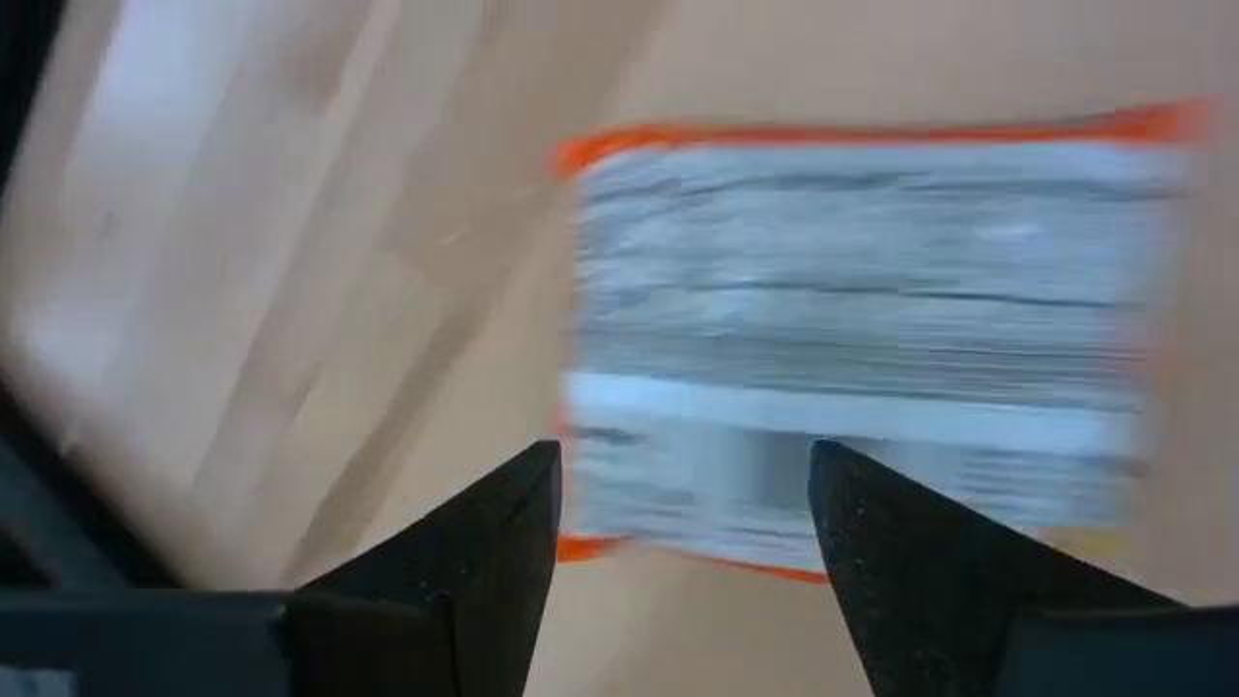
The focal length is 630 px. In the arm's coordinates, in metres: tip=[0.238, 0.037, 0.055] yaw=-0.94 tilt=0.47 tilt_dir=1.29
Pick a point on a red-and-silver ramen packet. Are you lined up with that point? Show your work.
Red-and-silver ramen packet: at (864, 339)
Spot straight below the gripper: (740, 424)
Offset right in the image ≈ 0.034 m
Offset up in the image ≈ 0.023 m
Image right, in the arm's axes = (cos(yaw), sin(yaw)) = (cos(-0.94), sin(-0.94)) = (0.590, -0.808)
Image up, in the arm's axes = (-sin(yaw), cos(yaw)) = (0.808, 0.590)
Move = offset right × image right + offset up × image up = 0.034 × (0.590, -0.808) + 0.023 × (0.808, 0.590) = (0.039, -0.014) m
Goal = tip + move = (0.238, 0.037) + (0.039, -0.014) = (0.277, 0.023) m
Length of the move = √(0.039² + (-0.014)²) = 0.041 m
Lined up (within 0.02 m)? 0.041 ≥ 0.02, so no
